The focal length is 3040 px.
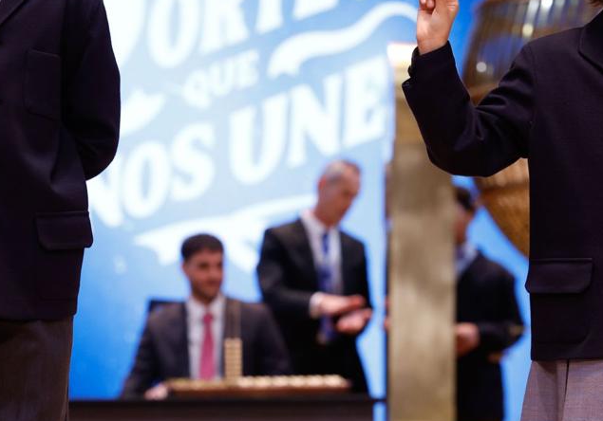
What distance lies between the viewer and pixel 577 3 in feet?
26.1

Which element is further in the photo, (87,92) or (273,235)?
(273,235)

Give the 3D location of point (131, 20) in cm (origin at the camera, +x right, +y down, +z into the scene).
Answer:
(-80, -90, 1433)

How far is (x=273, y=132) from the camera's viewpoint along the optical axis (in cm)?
1439

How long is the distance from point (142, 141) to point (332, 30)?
105cm

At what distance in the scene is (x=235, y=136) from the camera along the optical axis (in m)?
14.4

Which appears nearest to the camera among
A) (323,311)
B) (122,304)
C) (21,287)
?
(21,287)

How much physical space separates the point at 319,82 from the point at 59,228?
32.5ft

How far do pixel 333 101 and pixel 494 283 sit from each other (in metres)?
3.95

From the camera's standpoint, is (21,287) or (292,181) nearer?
(21,287)

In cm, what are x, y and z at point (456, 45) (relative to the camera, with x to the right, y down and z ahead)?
(72, -77, 1416)

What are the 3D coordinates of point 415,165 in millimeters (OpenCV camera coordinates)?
(291, -115, 7763)

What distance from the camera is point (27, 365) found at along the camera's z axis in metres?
4.52

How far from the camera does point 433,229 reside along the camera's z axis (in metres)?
7.73

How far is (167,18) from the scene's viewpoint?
47.2 feet

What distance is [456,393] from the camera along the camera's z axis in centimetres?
1032

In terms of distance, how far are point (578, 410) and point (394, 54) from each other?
9.84 ft

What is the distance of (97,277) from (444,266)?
21.6ft

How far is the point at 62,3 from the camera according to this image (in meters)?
4.75

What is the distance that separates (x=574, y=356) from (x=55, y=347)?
2.55 ft

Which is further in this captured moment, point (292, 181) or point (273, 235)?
point (292, 181)

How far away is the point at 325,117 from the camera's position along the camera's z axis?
47.2 feet

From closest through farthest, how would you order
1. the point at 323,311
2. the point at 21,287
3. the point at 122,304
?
the point at 21,287, the point at 323,311, the point at 122,304
